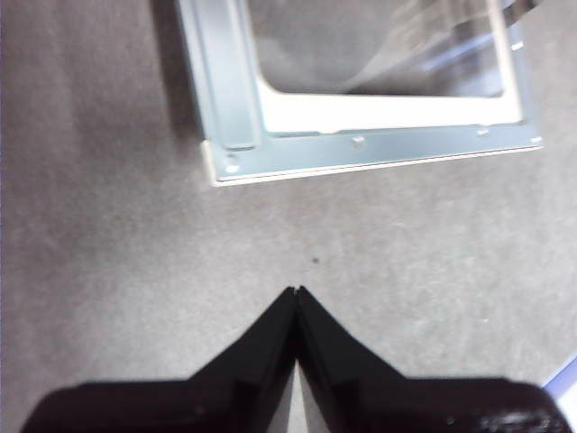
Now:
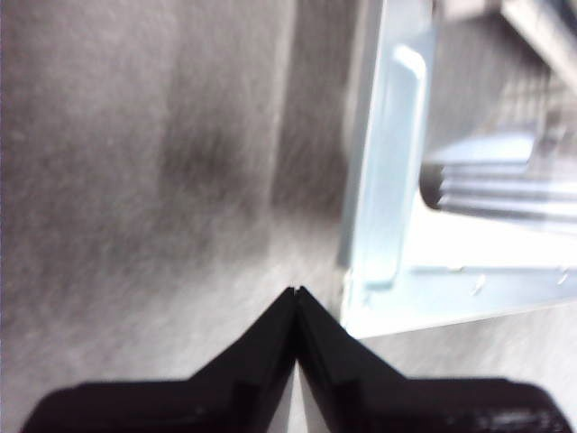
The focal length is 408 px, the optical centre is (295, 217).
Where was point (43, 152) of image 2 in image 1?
out of view
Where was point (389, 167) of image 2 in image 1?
[220, 59]
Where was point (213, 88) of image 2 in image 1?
[98, 50]
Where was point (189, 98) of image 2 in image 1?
[81, 61]
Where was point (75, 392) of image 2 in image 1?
on the gripper
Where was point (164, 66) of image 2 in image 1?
[56, 44]
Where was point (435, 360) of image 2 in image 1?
[392, 232]
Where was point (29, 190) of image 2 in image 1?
out of view
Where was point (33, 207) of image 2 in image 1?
out of view
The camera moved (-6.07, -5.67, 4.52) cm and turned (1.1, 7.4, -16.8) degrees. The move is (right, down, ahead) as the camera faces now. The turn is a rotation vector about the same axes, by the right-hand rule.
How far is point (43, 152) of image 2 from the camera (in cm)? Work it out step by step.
In image 1: out of view, so can't triangulate
Estimated depth ≈ 10.2 cm
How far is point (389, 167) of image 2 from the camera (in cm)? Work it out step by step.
In image 1: (220, 59)
Lens distortion: small
Corrected for the turn = (220, 59) rotated by (-1.1, -7.4, 16.8) degrees = (215, 41)
Disparity in x = 215 − 389 = -174 px
Pixels from centre = 215 − 295 = -80 px
Depth = (focal length × move right − pixels from centre × move ahead) ÷ disparity = (408 × (-6.07) − (-80) × 4.52) ÷ (-174) = (-2476.56 − (-361.6)) ÷ (-174) = -2114.96 ÷ (-174) = 12.2 cm
